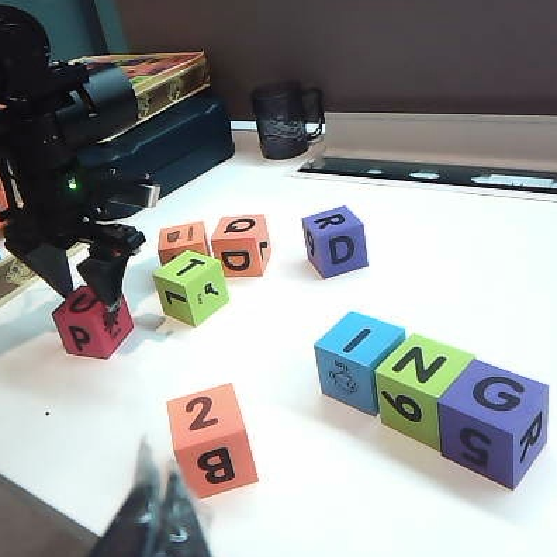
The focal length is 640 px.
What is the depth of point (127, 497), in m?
0.46
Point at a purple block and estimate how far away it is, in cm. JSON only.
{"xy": [493, 421], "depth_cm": 39.3}
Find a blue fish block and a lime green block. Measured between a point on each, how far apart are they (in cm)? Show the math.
Blue fish block: pixel (356, 357), depth: about 46.6 cm
Lime green block: pixel (424, 386), depth: about 42.9 cm
Gap across the image: about 3.9 cm
Depth gap = 46.6 - 42.9 = 3.7 cm
Straight-line distance = sqrt(gap across the image^2 + depth gap^2) = sqrt(3.9^2 + 3.7^2) = 5.4 cm
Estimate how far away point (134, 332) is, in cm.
64.3
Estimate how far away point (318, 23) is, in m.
0.91
